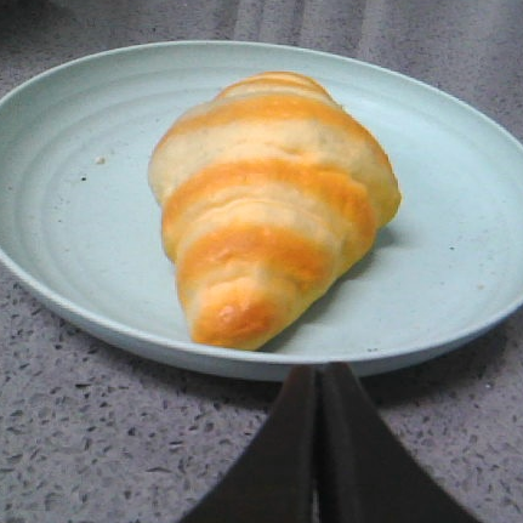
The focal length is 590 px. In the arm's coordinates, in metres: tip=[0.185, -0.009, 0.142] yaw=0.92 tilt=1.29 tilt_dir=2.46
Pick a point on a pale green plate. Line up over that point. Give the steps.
Pale green plate: pixel (467, 274)
Where the gripper would land: (316, 515)
Offset right in the picture ~ 0.055 m
Offset up in the picture ~ 0.087 m
Picture right, in the arm's axes = (cos(yaw), sin(yaw)) = (cos(0.92), sin(0.92)) = (0.606, 0.796)
Picture up, in the arm's axes = (-sin(yaw), cos(yaw)) = (-0.796, 0.606)
Move = offset right * picture right + offset up * picture up = 0.055 * (0.606, 0.796) + 0.087 * (-0.796, 0.606) = (-0.036, 0.097) m
New position = tip + move = (0.185, -0.009) + (-0.036, 0.097) = (0.149, 0.088) m
Distance to move = sqrt((-0.036)**2 + 0.097**2) = 0.103 m
Lined up already (within 0.02 m)? 0.103 >= 0.02, so no
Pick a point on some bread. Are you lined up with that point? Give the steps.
Bread: pixel (266, 200)
Where the gripper would land: (316, 515)
Offset right in the picture ~ -0.017 m
Offset up in the picture ~ 0.069 m
Picture right, in the arm's axes = (cos(yaw), sin(yaw)) = (cos(0.92), sin(0.92)) = (0.606, 0.796)
Picture up, in the arm's axes = (-sin(yaw), cos(yaw)) = (-0.796, 0.606)
Move = offset right * picture right + offset up * picture up = -0.017 * (0.606, 0.796) + 0.069 * (-0.796, 0.606) = (-0.065, 0.028) m
New position = tip + move = (0.185, -0.009) + (-0.065, 0.028) = (0.120, 0.019) m
Distance to move = sqrt((-0.065)**2 + 0.028**2) = 0.071 m
Lined up (within 0.02 m)? 0.071 >= 0.02, so no
